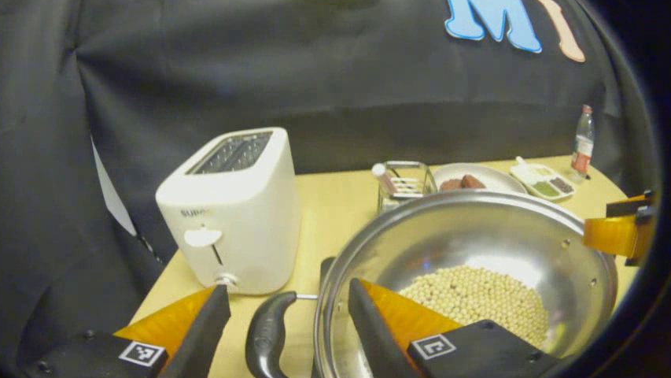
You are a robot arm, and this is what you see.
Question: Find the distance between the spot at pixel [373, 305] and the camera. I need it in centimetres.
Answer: I'd say 10.8 cm.

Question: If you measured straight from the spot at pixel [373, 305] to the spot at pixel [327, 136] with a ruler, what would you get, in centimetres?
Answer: Around 39.7 cm, point to point.

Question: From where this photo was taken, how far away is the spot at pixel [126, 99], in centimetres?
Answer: Somewhere near 35.4 cm.

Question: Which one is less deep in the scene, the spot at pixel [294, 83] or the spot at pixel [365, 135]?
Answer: The nearer one is the spot at pixel [294, 83].

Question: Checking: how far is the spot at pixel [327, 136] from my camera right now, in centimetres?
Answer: Somewhere near 46.3 cm.

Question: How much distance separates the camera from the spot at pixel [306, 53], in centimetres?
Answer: I'd say 36.9 cm.

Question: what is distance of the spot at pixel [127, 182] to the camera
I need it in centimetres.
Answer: Estimated at 44.6 cm.

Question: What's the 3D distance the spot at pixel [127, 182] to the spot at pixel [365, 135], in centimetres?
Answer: That's roughly 55.3 cm.

